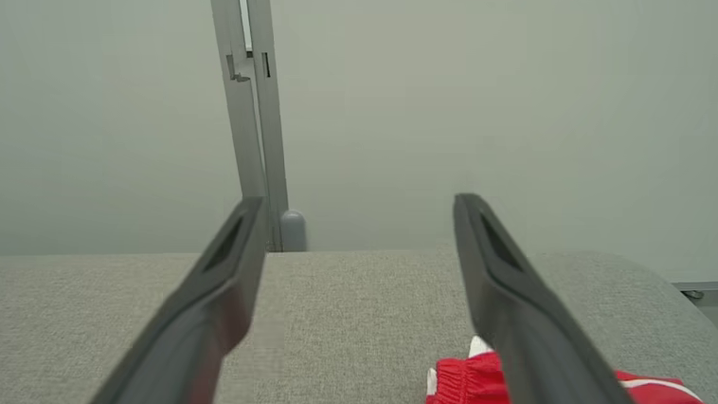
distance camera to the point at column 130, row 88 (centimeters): 60.5
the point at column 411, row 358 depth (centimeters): 33.5
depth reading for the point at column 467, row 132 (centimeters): 67.3
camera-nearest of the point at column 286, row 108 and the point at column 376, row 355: point at column 376, row 355
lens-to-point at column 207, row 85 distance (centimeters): 61.1
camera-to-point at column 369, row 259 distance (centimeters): 45.3
